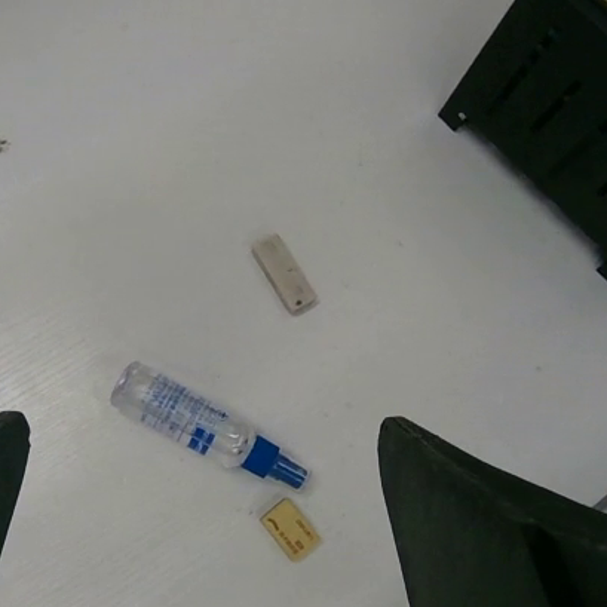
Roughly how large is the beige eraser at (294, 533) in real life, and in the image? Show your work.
True size ~ 3.5 cm
Edge pixels: (273, 507), (310, 553)
Size in the image = sqrt((310 - 273)**2 + (553 - 507)**2) = 59 px
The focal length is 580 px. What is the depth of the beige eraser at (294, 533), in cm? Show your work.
Depth = focal length * true size / size in the image = 580 * 3.5 / 59 = 34.4 cm
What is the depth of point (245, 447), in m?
0.350
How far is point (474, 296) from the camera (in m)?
0.413
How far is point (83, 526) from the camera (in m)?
0.353
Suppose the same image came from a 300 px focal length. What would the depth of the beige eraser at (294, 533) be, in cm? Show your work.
Depth = focal length * true size / size in the image = 300 * 3.5 / 59 = 17.8 cm
